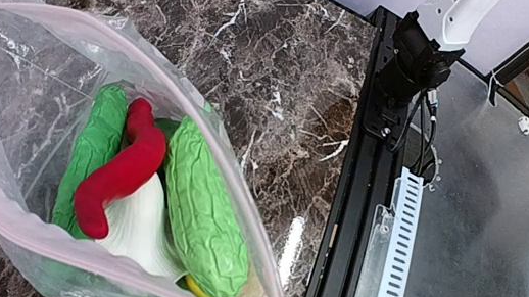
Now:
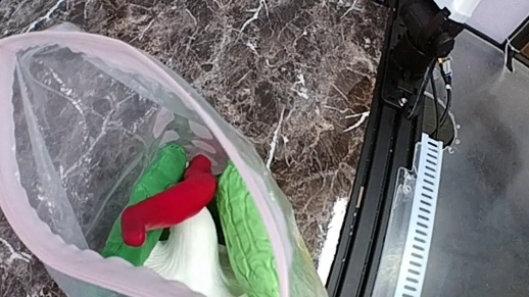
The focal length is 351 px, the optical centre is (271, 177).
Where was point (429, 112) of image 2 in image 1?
[411, 145]
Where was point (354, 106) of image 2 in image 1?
[333, 133]
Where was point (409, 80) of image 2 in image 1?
[393, 108]
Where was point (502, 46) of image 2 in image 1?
[487, 78]
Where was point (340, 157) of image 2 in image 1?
[314, 190]
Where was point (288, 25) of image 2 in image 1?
[267, 34]
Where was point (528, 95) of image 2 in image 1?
[508, 131]
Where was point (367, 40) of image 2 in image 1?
[351, 60]
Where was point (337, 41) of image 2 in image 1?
[319, 58]
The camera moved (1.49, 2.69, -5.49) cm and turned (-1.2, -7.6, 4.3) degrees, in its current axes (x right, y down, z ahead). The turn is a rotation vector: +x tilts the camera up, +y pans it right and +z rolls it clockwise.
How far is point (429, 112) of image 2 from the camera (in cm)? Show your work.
Match in image 1: (411, 145)
Lens distortion: too large to triangulate
Depth by eye: about 51.2 cm
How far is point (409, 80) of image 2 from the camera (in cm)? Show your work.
Match in image 1: (393, 108)
Lens distortion: too large to triangulate
Depth by eye: about 51.1 cm
